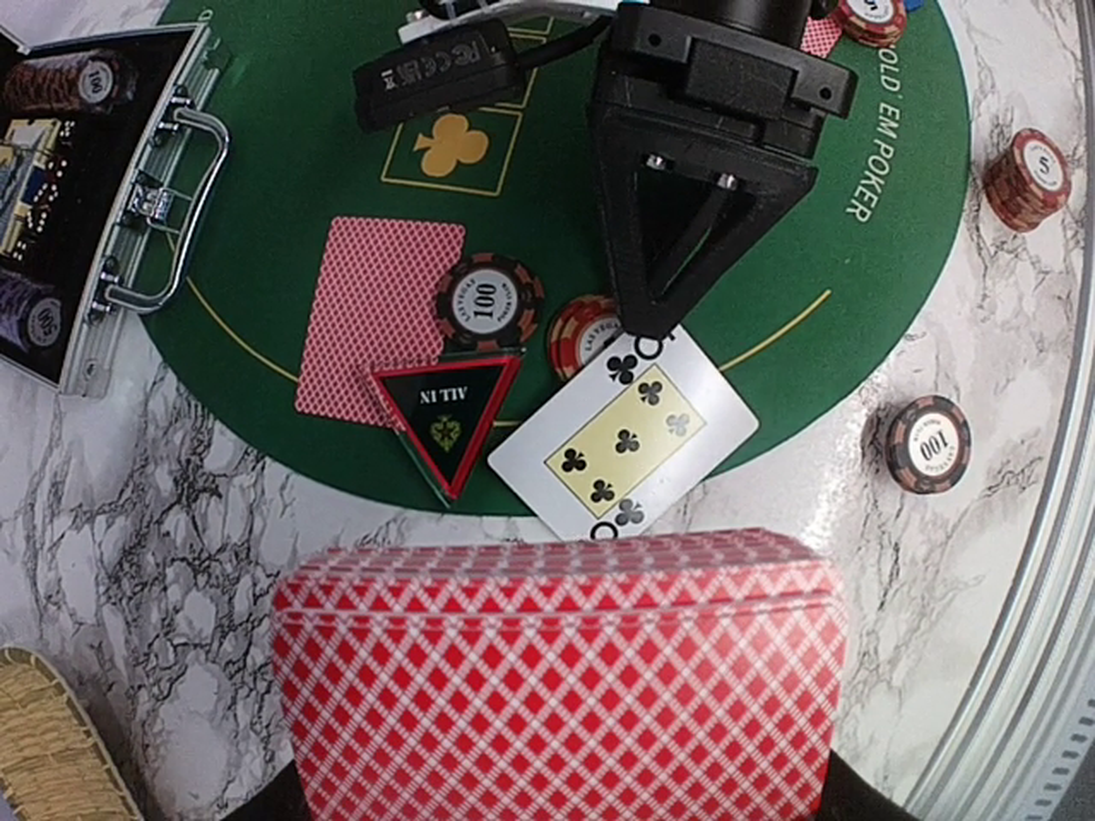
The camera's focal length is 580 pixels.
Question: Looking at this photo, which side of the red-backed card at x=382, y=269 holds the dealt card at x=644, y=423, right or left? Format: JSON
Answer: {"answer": "right"}

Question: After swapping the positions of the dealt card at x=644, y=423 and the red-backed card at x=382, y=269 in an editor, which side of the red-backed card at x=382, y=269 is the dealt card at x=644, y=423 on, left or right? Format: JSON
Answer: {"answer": "left"}

